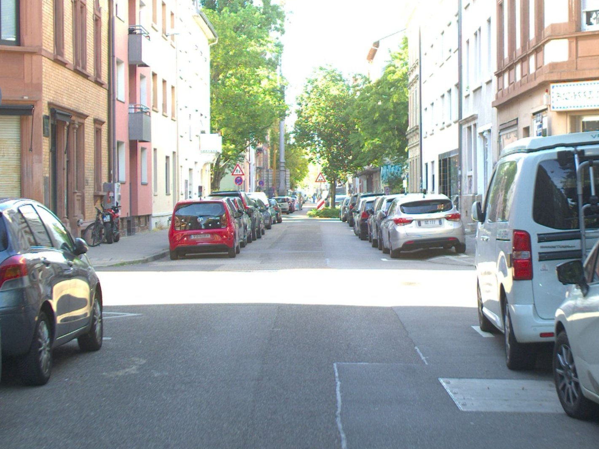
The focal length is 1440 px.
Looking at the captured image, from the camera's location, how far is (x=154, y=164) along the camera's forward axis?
5542cm

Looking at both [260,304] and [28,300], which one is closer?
[28,300]

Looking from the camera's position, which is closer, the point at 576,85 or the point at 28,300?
the point at 28,300

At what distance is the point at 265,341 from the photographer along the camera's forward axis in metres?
14.4

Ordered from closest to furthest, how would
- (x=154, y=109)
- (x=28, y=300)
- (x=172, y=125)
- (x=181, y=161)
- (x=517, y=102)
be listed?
(x=28, y=300)
(x=517, y=102)
(x=154, y=109)
(x=172, y=125)
(x=181, y=161)

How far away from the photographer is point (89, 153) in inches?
1549

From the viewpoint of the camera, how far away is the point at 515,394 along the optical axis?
10.8 metres

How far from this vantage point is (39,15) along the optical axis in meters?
33.9

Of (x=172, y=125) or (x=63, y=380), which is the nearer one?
(x=63, y=380)

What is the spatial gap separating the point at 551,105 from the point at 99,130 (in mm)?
13175

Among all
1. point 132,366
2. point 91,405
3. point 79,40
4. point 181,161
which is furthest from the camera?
point 181,161

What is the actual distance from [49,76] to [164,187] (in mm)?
22596

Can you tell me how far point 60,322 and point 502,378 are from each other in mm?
3608

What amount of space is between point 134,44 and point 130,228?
8.33m

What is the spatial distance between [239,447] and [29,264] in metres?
3.46

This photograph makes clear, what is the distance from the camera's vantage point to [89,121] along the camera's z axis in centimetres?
3942

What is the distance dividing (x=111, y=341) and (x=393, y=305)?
5.79m

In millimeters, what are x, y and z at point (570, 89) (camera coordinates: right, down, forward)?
(6105, -3017, 32438)

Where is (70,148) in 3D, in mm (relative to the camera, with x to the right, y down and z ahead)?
(-5932, -1965, 37471)

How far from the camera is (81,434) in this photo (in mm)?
9145

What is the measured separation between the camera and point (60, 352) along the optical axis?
38.4ft

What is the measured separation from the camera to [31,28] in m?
33.9

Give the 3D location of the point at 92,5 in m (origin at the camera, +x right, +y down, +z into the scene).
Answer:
(-5.71, -6.01, 39.91)
